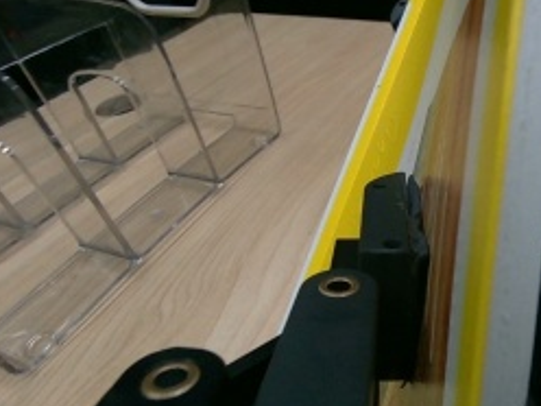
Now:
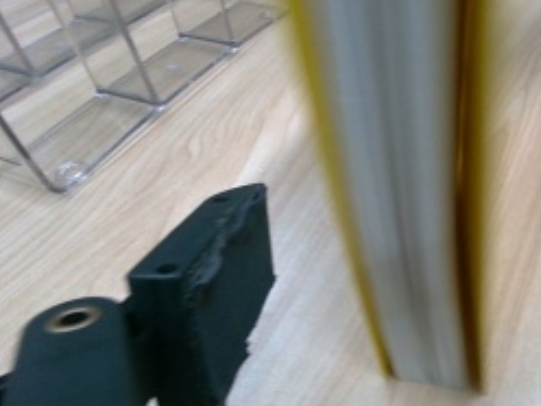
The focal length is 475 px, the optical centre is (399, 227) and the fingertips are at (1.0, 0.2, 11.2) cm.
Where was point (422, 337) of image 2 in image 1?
out of view
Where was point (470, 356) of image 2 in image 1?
out of view
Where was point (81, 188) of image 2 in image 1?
[47, 364]
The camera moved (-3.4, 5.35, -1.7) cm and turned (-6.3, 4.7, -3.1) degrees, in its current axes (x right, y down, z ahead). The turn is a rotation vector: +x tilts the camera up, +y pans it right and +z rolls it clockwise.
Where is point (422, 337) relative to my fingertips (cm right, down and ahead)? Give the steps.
Same point in image 1: out of view, so can't triangulate
Estimated depth ≈ 16.1 cm
Right of the camera = (x - centre x) * depth / focal length = (422 - 399) * 16.1 / 475 = 0.8 cm
Down from the camera = (y - centre y) * depth / focal length = (337 - 227) * 16.1 / 475 = 3.7 cm
Offset = (right, down, depth) - fingertips = (0.8, 3.7, 16.1) - (1.0, 0.2, 11.2) = (-0.2, 3.5, 4.9) cm
Between the fingers? no
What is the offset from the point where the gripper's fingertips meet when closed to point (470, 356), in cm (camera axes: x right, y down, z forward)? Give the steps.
Same point in image 1: out of view, so can't triangulate
Estimated depth ≈ 17.3 cm
Right of the camera = (x - centre x) * depth / focal length = (470 - 399) * 17.3 / 475 = 2.6 cm
Down from the camera = (y - centre y) * depth / focal length = (356 - 227) * 17.3 / 475 = 4.7 cm
Offset = (right, down, depth) - fingertips = (2.6, 4.7, 17.3) - (1.0, 0.2, 11.2) = (1.6, 4.5, 6.1) cm
Between the fingers? no
